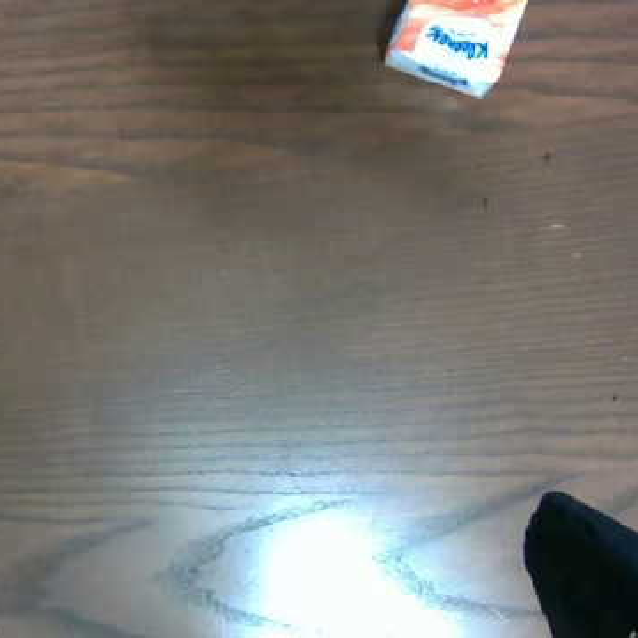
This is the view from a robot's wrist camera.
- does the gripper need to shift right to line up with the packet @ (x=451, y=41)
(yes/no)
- Yes
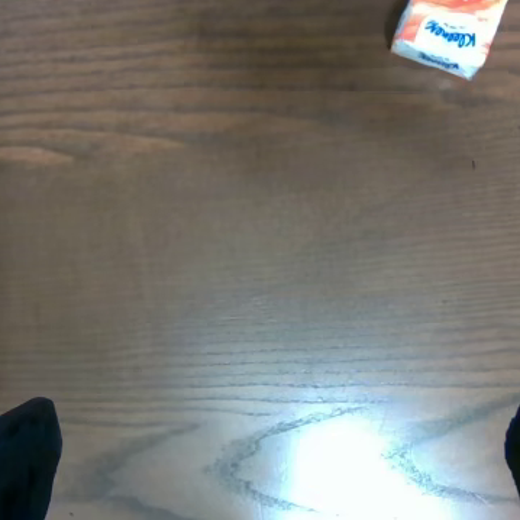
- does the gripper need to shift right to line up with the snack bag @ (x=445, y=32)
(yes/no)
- Yes
